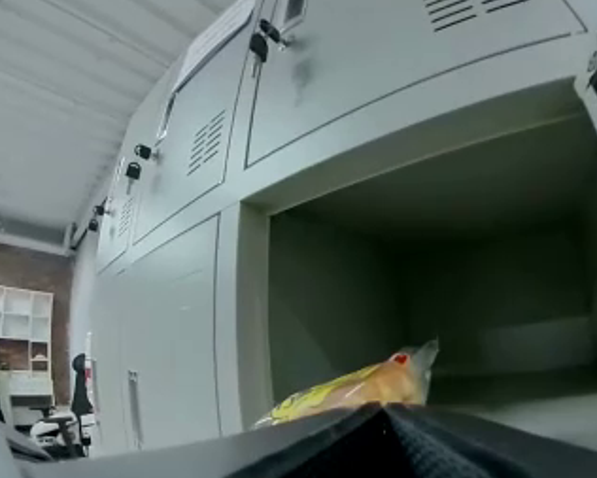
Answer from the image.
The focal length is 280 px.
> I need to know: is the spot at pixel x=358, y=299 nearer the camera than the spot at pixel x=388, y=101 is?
No
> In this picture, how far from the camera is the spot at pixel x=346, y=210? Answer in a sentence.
The range from the camera to the spot at pixel x=346, y=210 is 0.312 meters.
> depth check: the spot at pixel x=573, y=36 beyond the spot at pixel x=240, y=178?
No
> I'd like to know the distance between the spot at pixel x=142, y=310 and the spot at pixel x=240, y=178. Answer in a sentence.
The estimated distance from the spot at pixel x=240, y=178 to the spot at pixel x=142, y=310 is 0.224 meters.
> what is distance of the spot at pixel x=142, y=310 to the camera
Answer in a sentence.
The camera's distance to the spot at pixel x=142, y=310 comes out to 0.351 meters.
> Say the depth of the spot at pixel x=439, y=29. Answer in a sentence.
Relative to the camera, the spot at pixel x=439, y=29 sits at a depth of 0.148 meters.
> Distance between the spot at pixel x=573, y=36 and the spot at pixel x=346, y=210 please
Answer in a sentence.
The distance from the spot at pixel x=573, y=36 to the spot at pixel x=346, y=210 is 0.252 meters.
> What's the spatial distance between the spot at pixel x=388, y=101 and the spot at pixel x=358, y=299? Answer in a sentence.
In the real scene, the spot at pixel x=388, y=101 and the spot at pixel x=358, y=299 are separated by 0.272 meters, point to point.
